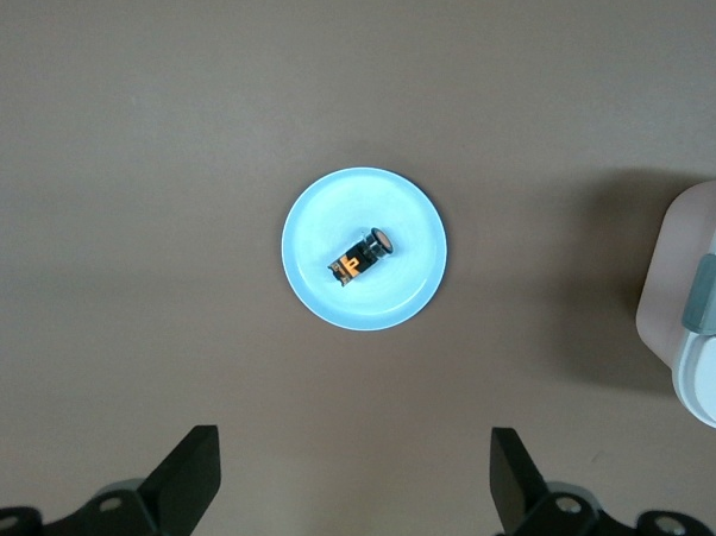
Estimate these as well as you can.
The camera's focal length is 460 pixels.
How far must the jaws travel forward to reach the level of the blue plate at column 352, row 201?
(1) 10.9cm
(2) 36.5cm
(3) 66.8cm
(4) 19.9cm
(2) 36.5cm
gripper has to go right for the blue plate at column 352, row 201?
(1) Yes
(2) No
(2) No
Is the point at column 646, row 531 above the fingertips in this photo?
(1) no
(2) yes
(1) no
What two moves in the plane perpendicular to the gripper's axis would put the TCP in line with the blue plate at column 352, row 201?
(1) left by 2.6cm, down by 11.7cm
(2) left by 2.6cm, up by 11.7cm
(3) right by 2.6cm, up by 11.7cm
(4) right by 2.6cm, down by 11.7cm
(2) left by 2.6cm, up by 11.7cm
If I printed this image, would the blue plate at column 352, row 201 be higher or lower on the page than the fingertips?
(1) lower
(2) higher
(2) higher
